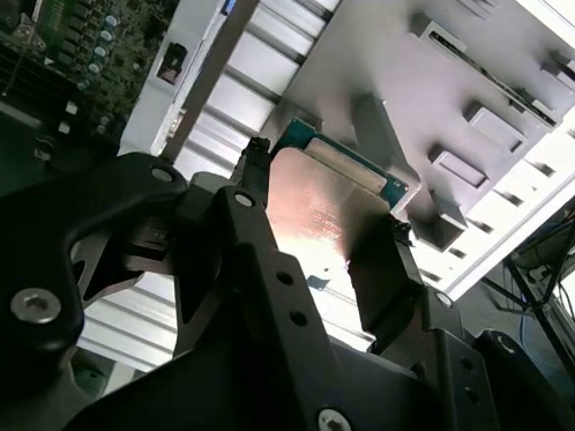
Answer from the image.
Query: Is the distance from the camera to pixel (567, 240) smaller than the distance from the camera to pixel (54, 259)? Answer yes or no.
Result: No
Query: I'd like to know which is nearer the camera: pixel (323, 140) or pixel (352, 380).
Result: Pixel (352, 380)
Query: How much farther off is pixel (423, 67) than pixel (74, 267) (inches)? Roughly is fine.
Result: Roughly 12 inches
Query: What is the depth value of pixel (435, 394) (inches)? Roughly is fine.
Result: Roughly 3 inches
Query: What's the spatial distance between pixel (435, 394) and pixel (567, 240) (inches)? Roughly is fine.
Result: Roughly 55 inches
